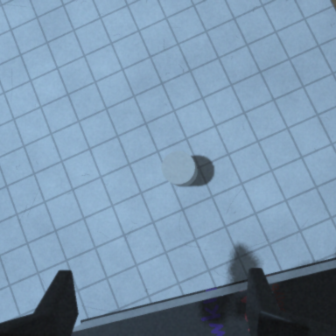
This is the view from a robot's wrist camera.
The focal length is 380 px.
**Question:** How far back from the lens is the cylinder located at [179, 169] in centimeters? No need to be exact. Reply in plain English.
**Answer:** Depth: 27 cm.

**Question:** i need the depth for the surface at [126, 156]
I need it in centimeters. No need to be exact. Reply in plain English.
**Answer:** 30 cm, roughly.

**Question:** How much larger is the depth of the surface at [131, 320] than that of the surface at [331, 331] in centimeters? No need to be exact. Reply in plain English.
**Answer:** Roughly 14 cm.

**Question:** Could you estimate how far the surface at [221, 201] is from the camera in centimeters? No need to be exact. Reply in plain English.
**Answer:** Estimated at 29 cm.

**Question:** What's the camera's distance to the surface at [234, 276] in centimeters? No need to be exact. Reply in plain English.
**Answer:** It's 28 cm away.

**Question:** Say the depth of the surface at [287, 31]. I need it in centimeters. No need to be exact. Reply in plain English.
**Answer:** It's about 30 cm away.

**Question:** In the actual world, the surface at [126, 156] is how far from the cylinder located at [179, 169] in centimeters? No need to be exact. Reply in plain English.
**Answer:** That's roughly 5 cm.

